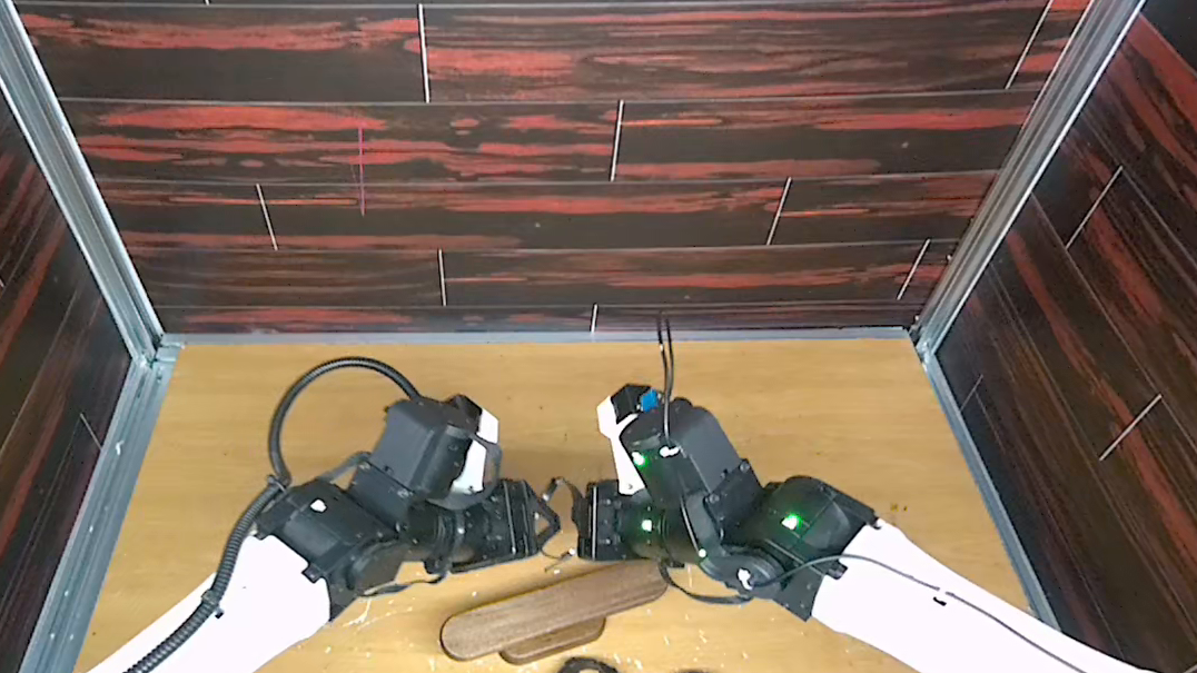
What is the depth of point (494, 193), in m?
1.047
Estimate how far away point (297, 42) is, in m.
0.896
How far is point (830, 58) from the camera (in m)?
0.911
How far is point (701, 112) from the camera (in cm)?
95.8
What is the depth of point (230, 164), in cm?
101.2
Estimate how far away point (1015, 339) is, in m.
1.050
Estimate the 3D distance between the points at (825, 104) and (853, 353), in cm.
40.6
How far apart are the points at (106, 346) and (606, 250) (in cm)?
72.9
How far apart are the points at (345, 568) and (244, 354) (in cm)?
78.4
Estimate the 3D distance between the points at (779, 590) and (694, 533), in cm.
7.0
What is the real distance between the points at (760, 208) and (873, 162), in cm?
14.3
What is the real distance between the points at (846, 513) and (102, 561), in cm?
87.3
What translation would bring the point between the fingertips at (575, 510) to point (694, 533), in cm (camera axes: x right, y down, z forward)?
6.3, -0.7, -20.5
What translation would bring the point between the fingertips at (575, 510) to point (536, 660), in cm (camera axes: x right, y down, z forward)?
-3.0, 18.2, 13.5
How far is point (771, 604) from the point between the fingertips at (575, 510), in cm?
27.0
